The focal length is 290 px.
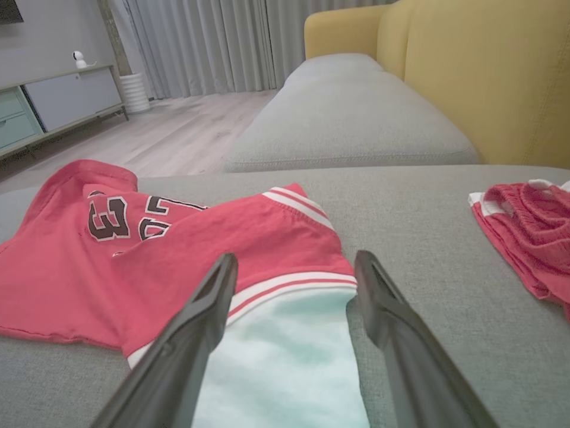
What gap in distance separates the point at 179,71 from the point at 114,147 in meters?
2.033

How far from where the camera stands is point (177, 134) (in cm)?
226.6

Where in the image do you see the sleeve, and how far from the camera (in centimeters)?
(286, 357), 17.6 centimeters

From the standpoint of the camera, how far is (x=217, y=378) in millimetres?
171

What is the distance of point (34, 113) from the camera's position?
2.005m

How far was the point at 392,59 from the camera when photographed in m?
1.670

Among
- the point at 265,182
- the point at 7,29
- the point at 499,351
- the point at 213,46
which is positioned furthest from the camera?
the point at 213,46

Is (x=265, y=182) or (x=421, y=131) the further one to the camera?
(x=421, y=131)

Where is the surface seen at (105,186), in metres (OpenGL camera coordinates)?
(-0.221, 0.034, -0.366)

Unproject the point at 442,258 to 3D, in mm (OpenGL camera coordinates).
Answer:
(132, -37, -239)

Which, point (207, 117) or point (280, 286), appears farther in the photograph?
point (207, 117)

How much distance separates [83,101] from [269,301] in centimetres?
288.7

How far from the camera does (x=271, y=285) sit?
202 millimetres

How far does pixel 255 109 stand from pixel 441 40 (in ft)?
6.590

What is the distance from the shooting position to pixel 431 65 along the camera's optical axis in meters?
1.005

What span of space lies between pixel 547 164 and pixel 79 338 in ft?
2.311

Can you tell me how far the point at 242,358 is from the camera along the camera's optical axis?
0.177 m

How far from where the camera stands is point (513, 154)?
53.4 centimetres
